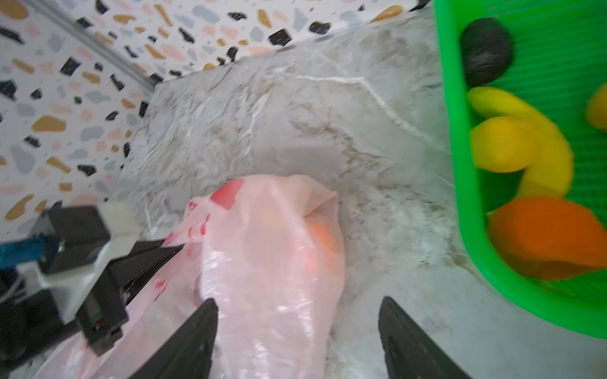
If the dark avocado were shoved to the right across the picture, would it head toward the middle or the edge? -> the edge
Which of the dark avocado or the banana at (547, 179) leaves more empty space between itself and the bottom of the image? -> the dark avocado
After turning this image 90 degrees to the right, is the banana in the top or bottom half? -> bottom
If a crop mistakenly cut the banana out of the photo, which half was removed, right or left? -> right
